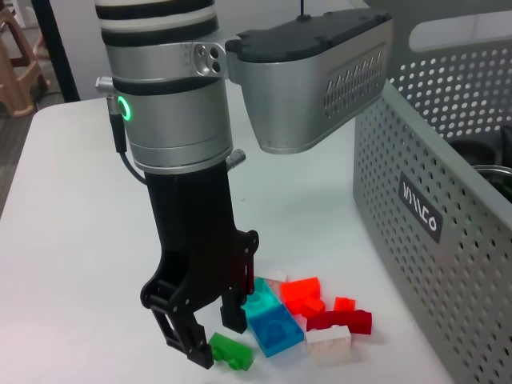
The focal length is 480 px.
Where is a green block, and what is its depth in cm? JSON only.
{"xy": [233, 352], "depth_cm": 34.7}
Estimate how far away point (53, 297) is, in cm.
41.7
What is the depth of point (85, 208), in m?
0.51
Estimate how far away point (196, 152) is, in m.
0.24
